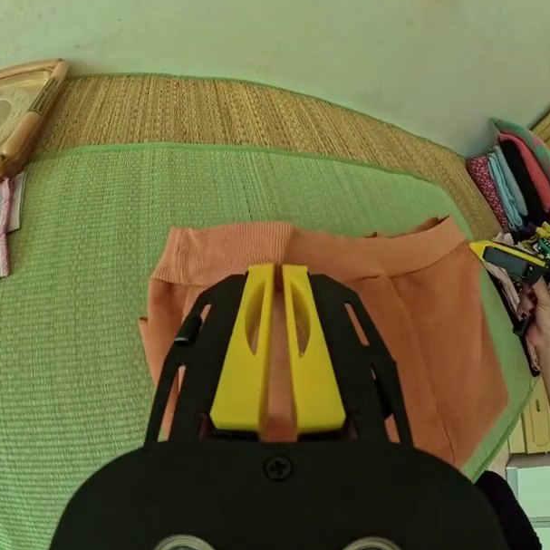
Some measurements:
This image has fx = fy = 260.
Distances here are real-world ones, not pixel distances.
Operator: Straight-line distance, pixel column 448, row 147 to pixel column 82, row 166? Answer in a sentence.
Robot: The distance separating pixel column 448, row 147 and pixel column 82, row 166 is roughly 155.8 centimeters.
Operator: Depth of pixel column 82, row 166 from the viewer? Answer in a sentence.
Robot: The camera sees pixel column 82, row 166 at a depth of 34.0 centimeters.
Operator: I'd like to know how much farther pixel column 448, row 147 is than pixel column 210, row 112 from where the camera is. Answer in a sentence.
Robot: Pixel column 448, row 147 sits deeper in the scene than pixel column 210, row 112, by 58.7 centimeters.
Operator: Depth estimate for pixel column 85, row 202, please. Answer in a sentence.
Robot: Along the camera's viewing axis, pixel column 85, row 202 is 32.2 centimeters out.
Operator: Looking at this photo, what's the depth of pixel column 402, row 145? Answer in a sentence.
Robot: In this image, the depth of pixel column 402, row 145 is roughly 79.6 centimeters.
